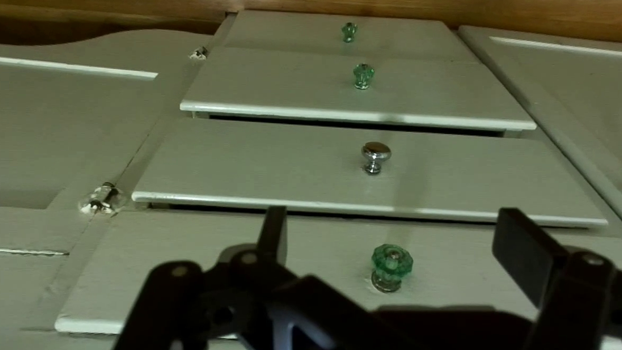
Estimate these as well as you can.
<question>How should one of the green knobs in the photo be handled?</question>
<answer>It should be gripped gently but securely and pulled straight outward, without twisting.</answer>
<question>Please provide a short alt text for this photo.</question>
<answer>Gripper facing pale drawers with assorted knobs</answer>
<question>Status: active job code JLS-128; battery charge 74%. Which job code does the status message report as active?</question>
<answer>JLS-128</answer>
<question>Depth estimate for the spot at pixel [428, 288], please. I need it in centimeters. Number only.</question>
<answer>29.0</answer>
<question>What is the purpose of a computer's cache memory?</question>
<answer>Cache memory stores frequently used data so that the processor can access it quickly.</answer>
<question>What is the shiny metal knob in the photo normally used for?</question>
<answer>It is normally used as a handle for pulling a drawer open.</answer>
